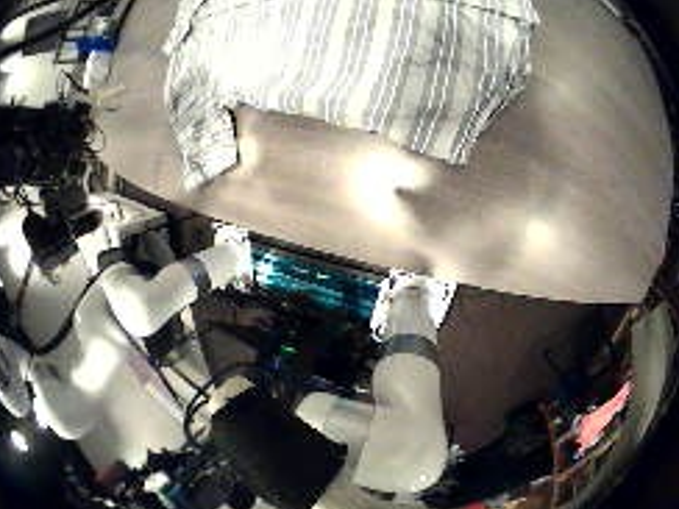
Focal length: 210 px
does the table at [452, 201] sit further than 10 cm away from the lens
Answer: Yes
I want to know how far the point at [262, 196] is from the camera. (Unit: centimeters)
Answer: 33.4 cm
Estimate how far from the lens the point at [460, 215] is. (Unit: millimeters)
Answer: 254 mm
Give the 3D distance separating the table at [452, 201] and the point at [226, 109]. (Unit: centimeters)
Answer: 38.6 cm
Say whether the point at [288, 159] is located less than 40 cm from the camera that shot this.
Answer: Yes
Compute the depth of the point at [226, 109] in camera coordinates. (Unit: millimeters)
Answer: 280 mm
